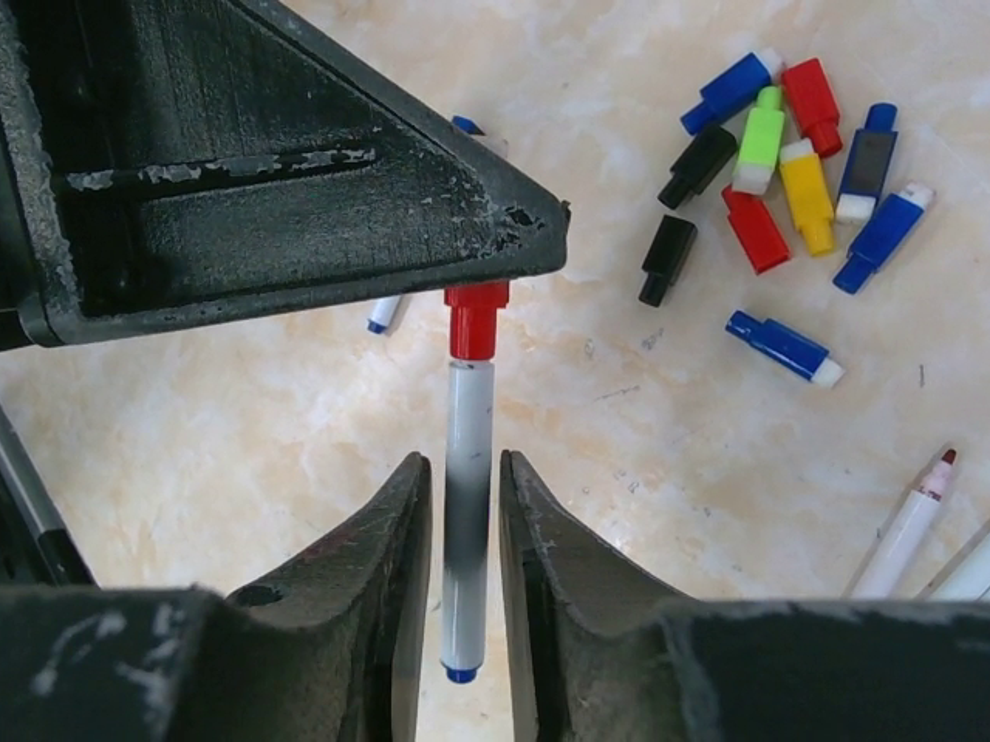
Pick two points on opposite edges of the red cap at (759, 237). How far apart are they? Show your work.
Real size ≈ 3.0 cm
Edges: (736, 192), (774, 264)
Apparent size = √((774 − 736)² + (264 − 192)²) = 81 px
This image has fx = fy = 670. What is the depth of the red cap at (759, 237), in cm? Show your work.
Depth = focal length × real size / apparent size = 670 × 3.0 / 81 = 24.8 cm
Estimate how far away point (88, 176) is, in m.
0.10
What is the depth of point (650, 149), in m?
0.27
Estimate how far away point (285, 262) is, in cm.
11.5
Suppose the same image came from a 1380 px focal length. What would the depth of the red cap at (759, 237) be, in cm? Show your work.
Depth = focal length × real size / apparent size = 1380 × 3.0 / 81 = 51.1 cm
